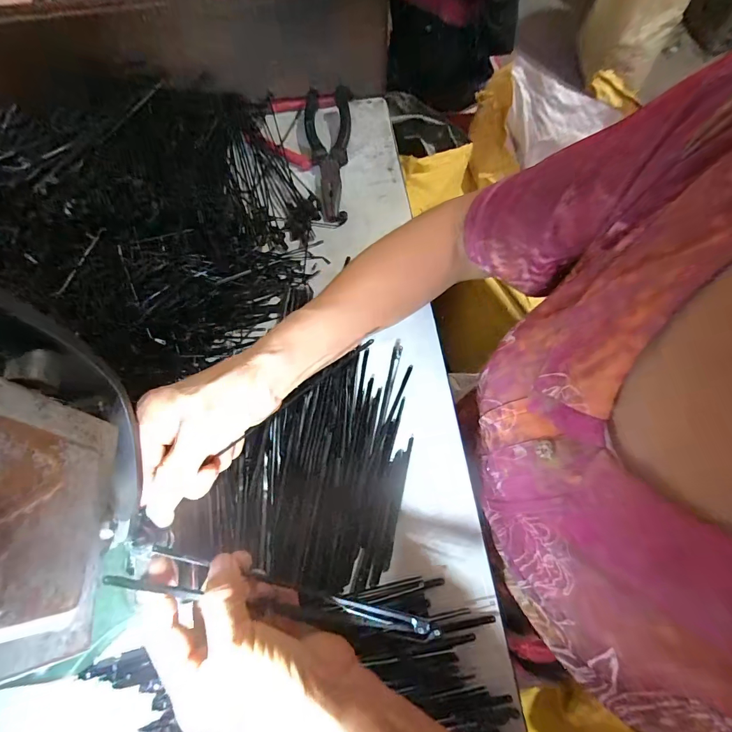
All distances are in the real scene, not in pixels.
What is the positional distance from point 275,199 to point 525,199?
0.27 metres

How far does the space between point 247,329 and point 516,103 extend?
652 mm

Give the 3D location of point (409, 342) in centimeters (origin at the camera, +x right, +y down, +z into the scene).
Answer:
(4.0, -2.1, 36.4)

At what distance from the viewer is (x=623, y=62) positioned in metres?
1.49

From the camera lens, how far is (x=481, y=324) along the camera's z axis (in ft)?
2.65

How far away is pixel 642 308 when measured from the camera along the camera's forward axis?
0.19 metres

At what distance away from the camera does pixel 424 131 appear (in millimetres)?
754

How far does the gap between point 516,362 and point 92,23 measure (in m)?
0.54

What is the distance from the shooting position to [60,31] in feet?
1.35

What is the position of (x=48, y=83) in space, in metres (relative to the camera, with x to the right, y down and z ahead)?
(-0.360, -0.320, 0.450)

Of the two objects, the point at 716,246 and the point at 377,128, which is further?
the point at 377,128

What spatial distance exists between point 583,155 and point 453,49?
0.78 meters

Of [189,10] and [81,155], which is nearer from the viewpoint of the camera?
[81,155]

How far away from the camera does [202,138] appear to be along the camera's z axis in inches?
17.39

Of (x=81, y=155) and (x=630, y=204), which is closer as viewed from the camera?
(x=630, y=204)

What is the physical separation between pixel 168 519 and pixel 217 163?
1.255ft

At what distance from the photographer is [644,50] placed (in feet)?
4.81

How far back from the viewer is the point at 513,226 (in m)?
0.28

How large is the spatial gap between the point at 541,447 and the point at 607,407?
51 mm

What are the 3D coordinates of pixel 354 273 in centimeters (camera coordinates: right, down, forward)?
(-0.8, -7.0, 29.8)

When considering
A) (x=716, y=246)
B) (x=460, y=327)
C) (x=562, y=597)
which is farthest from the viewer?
(x=460, y=327)

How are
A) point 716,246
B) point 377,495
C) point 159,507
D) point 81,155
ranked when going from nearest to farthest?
point 716,246 < point 159,507 < point 377,495 < point 81,155

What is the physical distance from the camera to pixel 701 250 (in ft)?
0.56
